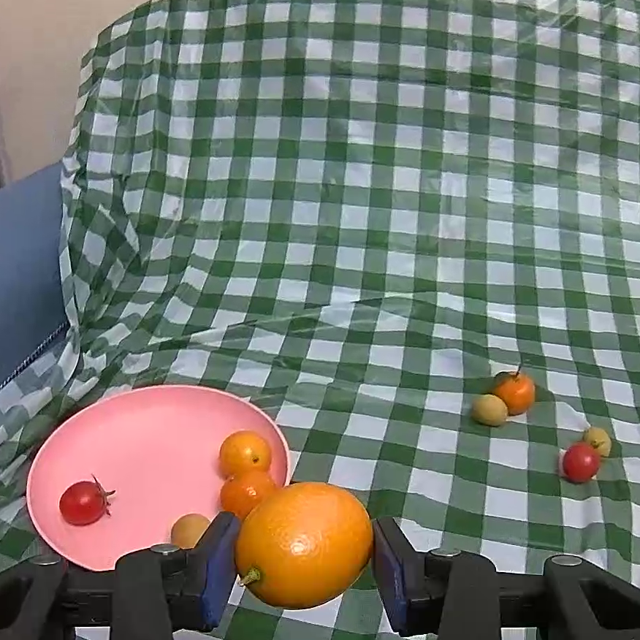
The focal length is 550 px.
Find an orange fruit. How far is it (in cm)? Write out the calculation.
Pixel: (302, 547)
Edges: (264, 499), (343, 591)
Apparent size = √((343 - 264)² + (591 - 499)²) = 121 px
Actual size ≈ 2.8 cm
Depth = focal length · actual size / apparent size = 550 · 2.8 / 121 = 12.7 cm
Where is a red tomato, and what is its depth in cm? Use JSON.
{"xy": [87, 501], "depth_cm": 35.5}
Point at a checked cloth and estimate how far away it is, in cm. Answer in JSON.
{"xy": [347, 191], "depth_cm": 65.4}
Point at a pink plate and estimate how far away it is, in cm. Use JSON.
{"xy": [148, 445], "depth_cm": 43.0}
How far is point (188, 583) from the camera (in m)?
0.09
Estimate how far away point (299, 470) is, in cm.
41.8
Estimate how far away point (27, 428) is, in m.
0.41
